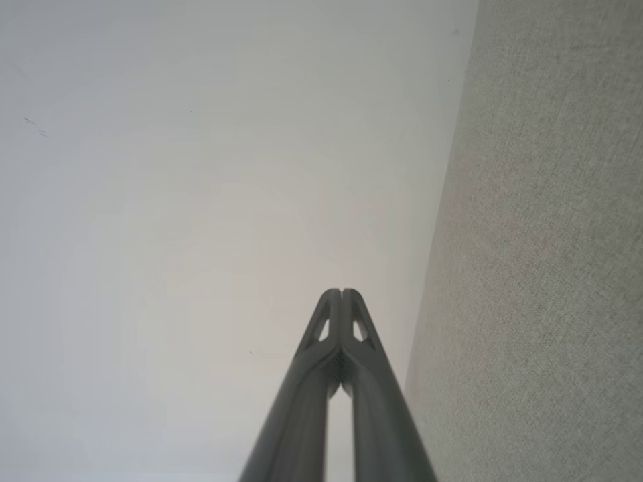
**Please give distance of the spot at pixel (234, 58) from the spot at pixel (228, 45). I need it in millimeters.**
19 millimeters

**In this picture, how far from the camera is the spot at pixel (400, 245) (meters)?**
0.642 meters

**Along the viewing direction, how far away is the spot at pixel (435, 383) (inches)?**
14.2 inches

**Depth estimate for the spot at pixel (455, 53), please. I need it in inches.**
19.0 inches

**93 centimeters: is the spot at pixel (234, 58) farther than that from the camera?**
no

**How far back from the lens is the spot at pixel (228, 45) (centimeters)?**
48.1 centimeters

